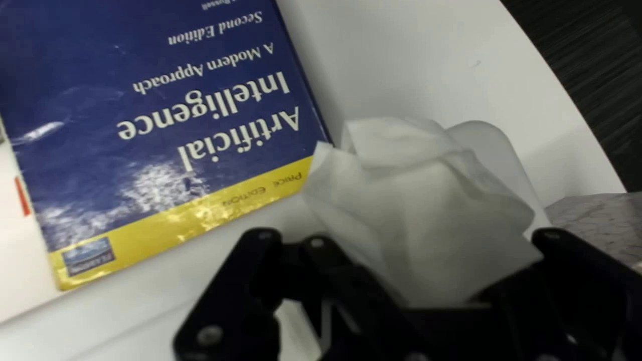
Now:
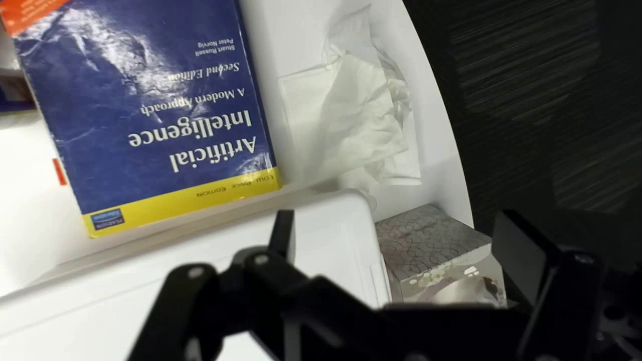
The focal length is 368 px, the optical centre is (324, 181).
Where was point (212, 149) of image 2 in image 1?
[239, 131]
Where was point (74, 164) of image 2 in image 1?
[39, 175]
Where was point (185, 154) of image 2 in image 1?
[201, 143]
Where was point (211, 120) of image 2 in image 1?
[233, 91]
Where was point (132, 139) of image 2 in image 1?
[123, 130]
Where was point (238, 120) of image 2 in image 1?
[271, 87]
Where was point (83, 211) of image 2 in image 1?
[50, 248]
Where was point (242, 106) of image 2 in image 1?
[272, 67]
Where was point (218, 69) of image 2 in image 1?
[235, 23]
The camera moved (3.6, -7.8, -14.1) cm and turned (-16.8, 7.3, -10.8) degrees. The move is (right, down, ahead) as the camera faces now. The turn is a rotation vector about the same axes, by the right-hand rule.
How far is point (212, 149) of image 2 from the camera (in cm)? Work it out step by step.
Match in image 1: (239, 131)
Lens distortion: small
Corrected for the turn = (239, 131) rotated by (16.8, -7.3, 10.8) degrees = (200, -14)
Parallax in y = -14 - 149 = -163 px
Pixels from centre = -14 - 181 = -195 px
Depth = (focal length * move down - pixels from centre * move ahead) / parallax = (368 * (-7.8) - (-195) * (-14.1)) / (-163) = (-2870.4 - 2749.5) / (-163) = -5619.9 / (-163) = 34.5 cm
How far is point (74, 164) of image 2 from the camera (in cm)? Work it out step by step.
Match in image 1: (39, 175)
Lens distortion: small
Corrected for the turn = (39, 175) rotated by (16.8, -7.3, 10.8) degrees = (-53, -16)
Parallax in y = -16 - 164 = -180 px
Pixels from centre = -16 - 181 = -197 px
Depth = (focal length * move down - pixels from centre * move ahead) / parallax = (368 * (-7.8) - (-197) * (-14.1)) / (-180) = (-2870.4 - 2777.7) / (-180) = -5648.1 / (-180) = 31.4 cm
